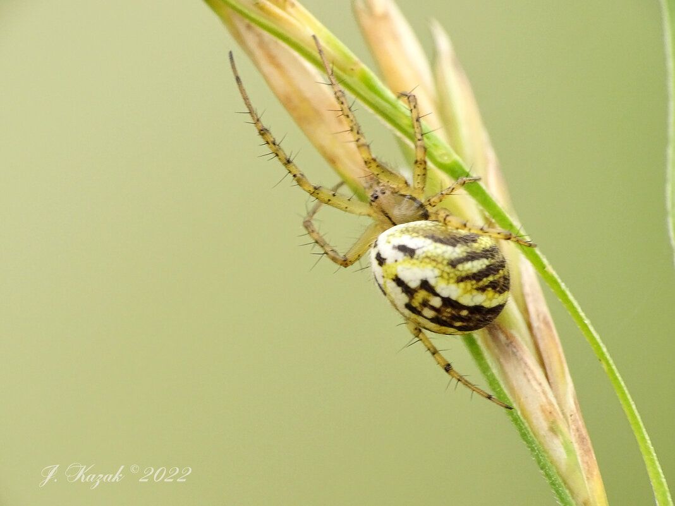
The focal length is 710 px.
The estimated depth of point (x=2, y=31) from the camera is 2.7 cm.
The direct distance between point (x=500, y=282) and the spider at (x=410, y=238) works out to 0.3 cm.
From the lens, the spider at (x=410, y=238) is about 2.0 cm away.
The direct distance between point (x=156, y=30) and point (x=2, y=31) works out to 0.6 cm.
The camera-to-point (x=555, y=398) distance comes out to 1.6 cm.
